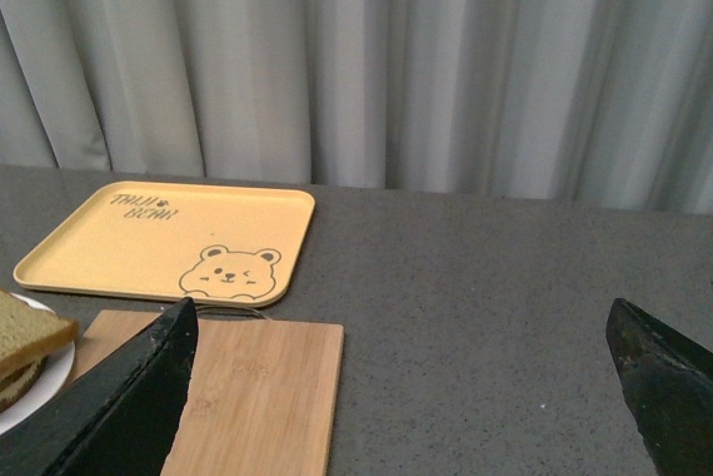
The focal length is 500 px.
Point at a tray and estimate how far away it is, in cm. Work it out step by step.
Location: (220, 246)
Edges: (48, 236), (299, 249)
Size in the image = sqrt((299 - 48)^2 + (249 - 236)^2) = 251 px
True size: about 30.9 cm
Distance = focal length * true size / size in the image = 500 * 30.9 / 251 = 61.6 cm
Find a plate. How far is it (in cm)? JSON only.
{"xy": [48, 383], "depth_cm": 41.1}
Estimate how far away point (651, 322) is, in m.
0.089
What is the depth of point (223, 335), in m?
0.457
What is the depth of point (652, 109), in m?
0.630
